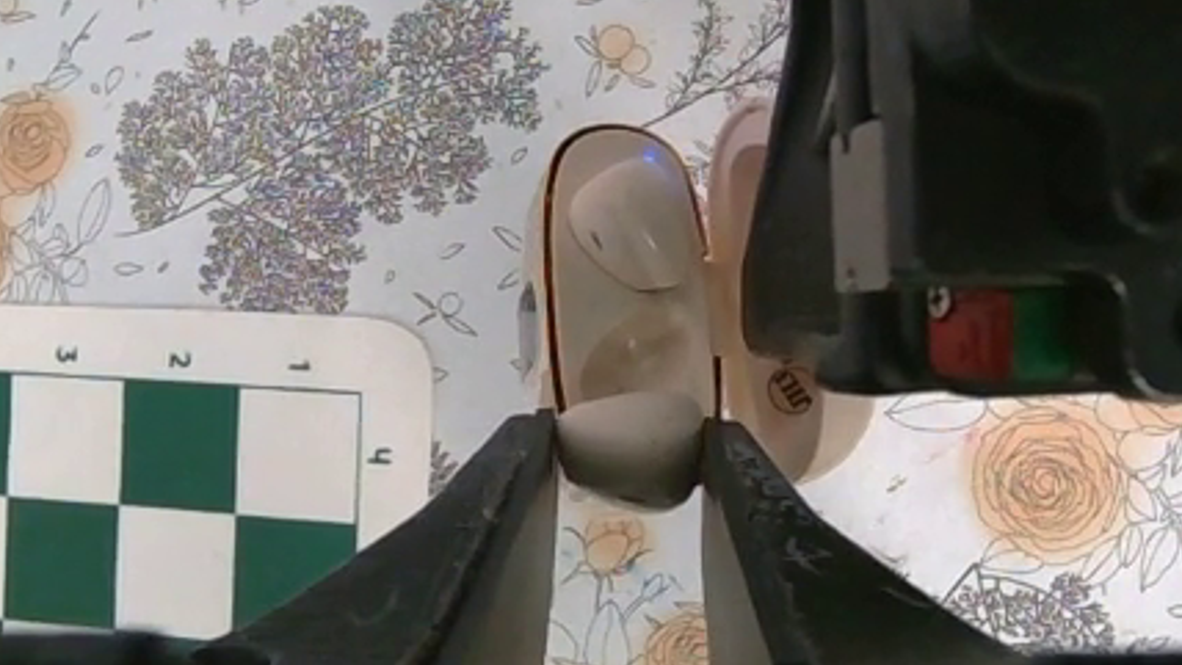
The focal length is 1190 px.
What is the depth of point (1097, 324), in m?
0.063
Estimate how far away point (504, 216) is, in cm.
33.4
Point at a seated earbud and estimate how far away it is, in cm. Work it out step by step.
Position in the image: (633, 202)
Edge pixels: (616, 167), (657, 290)
Apparent span = sqrt((657 - 616)^2 + (290 - 167)^2) = 130 px
Real span: about 1.8 cm
Distance = focal length * real span / apparent span = 1190 * 1.8 / 130 = 16.5 cm
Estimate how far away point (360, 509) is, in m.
0.337
